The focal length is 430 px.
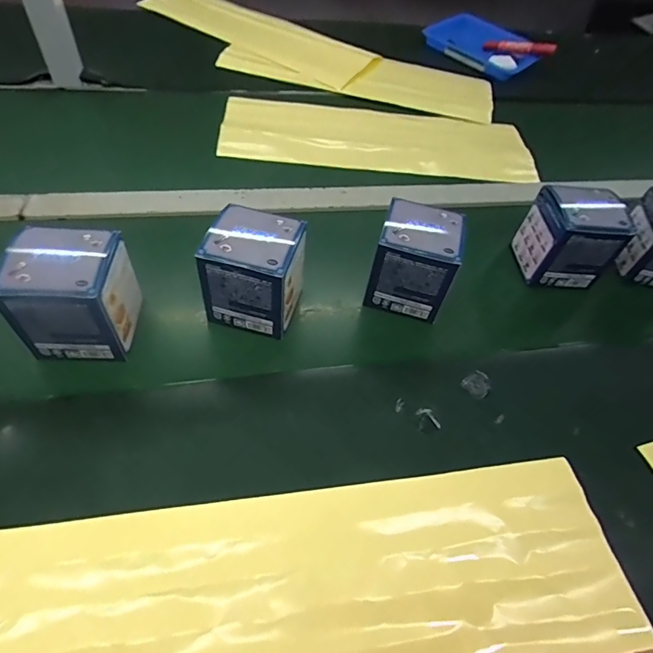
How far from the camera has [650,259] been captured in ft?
1.74

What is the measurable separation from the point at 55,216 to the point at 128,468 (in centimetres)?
32.0

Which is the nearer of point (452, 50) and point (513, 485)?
point (513, 485)

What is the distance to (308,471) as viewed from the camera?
41.2cm

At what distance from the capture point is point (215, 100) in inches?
28.60

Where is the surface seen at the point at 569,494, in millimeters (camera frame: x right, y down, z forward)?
(209, 144, 372)

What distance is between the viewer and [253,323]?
437mm

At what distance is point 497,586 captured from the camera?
1.066ft

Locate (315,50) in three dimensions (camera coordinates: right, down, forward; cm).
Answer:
(-2.1, -53.9, 84.7)

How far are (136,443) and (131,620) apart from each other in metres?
0.15

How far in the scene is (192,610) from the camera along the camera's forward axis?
295 millimetres

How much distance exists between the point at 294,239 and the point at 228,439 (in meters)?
0.20

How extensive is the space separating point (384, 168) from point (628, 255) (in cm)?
34.9

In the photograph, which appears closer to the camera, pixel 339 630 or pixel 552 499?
pixel 339 630

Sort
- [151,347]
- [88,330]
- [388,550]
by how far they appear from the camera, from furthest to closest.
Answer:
1. [151,347]
2. [88,330]
3. [388,550]

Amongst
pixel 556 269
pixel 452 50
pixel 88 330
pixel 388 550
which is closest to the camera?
pixel 388 550

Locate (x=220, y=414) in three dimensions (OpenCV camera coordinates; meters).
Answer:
(-0.102, 0.084, 0.416)

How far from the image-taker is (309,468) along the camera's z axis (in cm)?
41.2

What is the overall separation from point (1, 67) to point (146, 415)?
83.6cm

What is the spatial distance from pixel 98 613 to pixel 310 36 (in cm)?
97.1

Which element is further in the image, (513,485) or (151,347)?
(151,347)

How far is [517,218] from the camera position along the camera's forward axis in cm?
56.1

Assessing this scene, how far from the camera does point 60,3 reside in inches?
23.84
